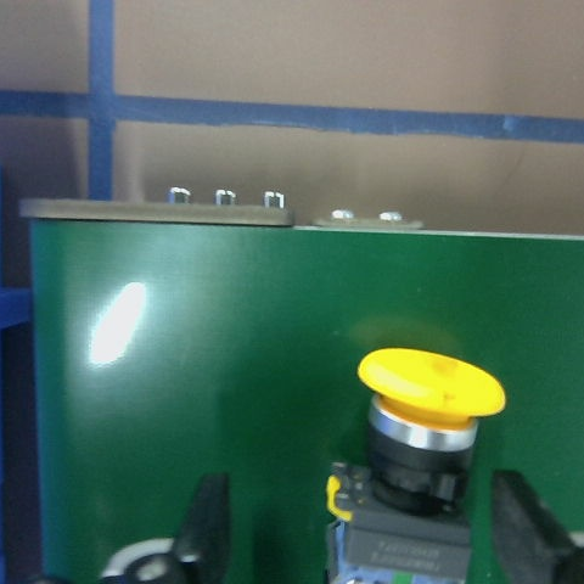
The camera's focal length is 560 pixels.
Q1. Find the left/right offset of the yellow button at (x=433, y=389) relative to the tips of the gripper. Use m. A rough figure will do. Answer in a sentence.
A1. Compared with the fingertips, the yellow button at (x=433, y=389) sits off to the side by 0.02 m right.

